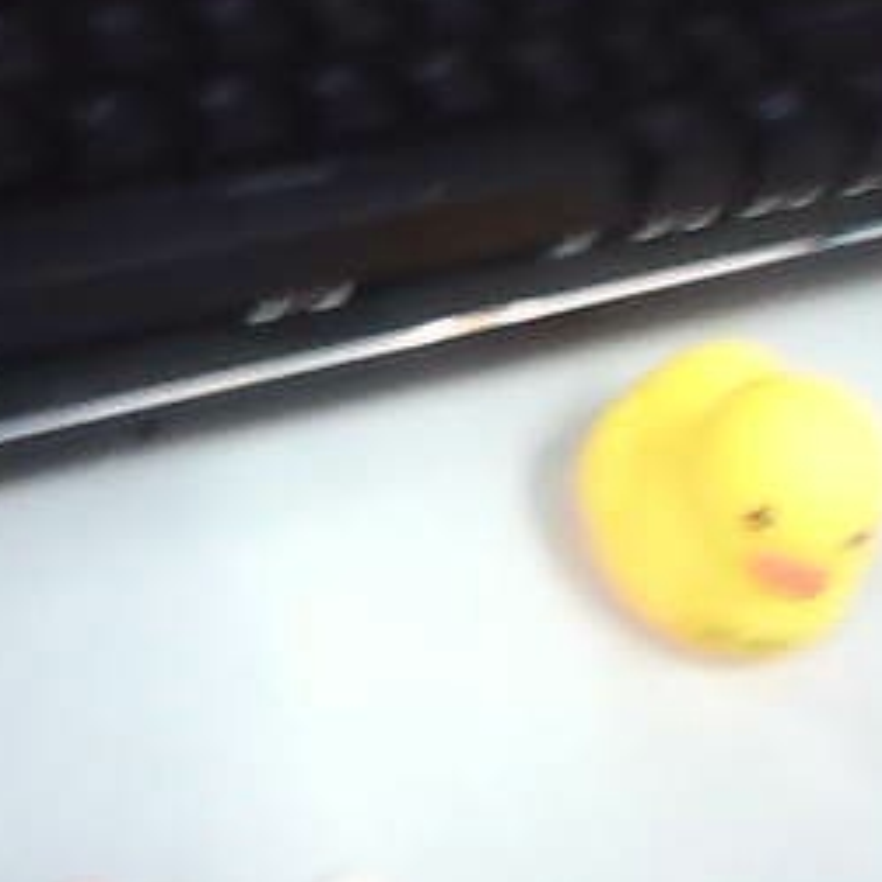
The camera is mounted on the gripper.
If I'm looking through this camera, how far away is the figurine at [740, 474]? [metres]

approximately 0.218 m

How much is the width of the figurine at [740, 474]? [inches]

approximately 1.8 in

